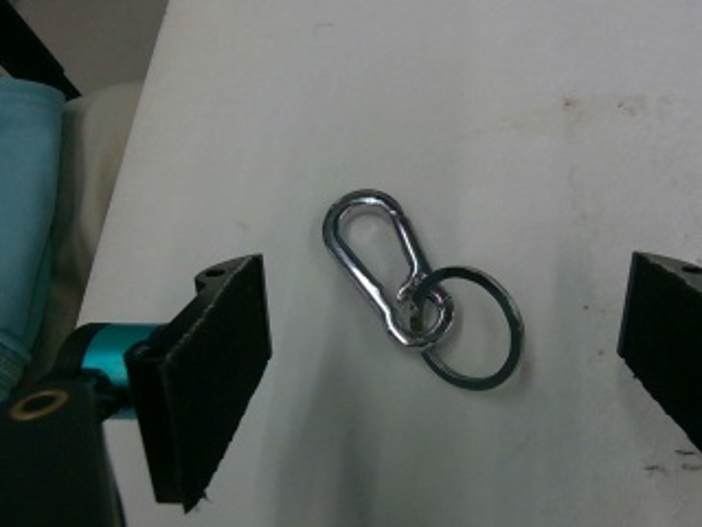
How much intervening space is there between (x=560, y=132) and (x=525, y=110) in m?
0.012

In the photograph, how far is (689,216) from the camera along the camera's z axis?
0.118m

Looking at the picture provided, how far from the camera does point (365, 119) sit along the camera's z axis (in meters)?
0.147

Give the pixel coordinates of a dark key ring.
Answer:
(474,328)

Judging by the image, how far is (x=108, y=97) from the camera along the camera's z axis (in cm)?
34.4

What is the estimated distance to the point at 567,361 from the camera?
11.3 centimetres

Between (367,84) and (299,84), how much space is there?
2.2cm

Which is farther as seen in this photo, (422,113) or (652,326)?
(422,113)

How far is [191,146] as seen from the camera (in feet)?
0.509

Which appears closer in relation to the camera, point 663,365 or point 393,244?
point 663,365

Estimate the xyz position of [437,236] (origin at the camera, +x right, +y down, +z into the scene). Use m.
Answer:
(0.024, -0.008, 0.130)

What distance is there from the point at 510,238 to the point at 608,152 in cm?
3.9

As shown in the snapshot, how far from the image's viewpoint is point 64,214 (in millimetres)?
320

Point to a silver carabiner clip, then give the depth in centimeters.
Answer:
[374, 264], 13.1 centimeters

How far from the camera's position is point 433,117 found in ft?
0.469

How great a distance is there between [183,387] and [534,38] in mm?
143

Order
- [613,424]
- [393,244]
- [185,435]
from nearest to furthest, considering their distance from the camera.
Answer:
[185,435], [613,424], [393,244]

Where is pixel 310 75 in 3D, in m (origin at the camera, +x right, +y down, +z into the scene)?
(-0.013, -0.061, 0.156)

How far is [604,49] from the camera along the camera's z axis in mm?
140
